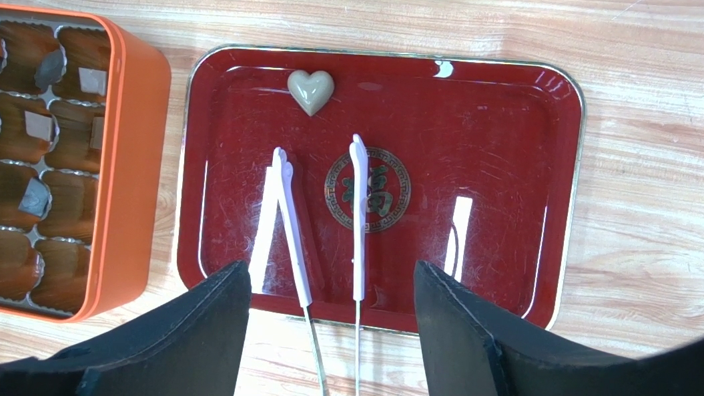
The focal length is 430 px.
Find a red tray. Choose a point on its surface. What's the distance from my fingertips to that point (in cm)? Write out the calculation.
Where the fingertips would meet: at (329, 271), depth ~ 14.9 cm
Red tray: at (468, 123), depth ~ 26.8 cm
Ahead = object depth - fingertip depth = 26.8 - 14.9 = 11.9 cm
Right of the fingertips ~ 8.6 cm
Down from the fingertips ~ -7.8 cm
Total distance = sqrt(ahead**2 + right**2 + down**2) = sqrt(11.9**2 + 8.6**2 + (-7.8)**2) = 16.6 cm
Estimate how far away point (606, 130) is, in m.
0.26
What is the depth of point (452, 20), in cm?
26.8
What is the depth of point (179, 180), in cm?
29.4
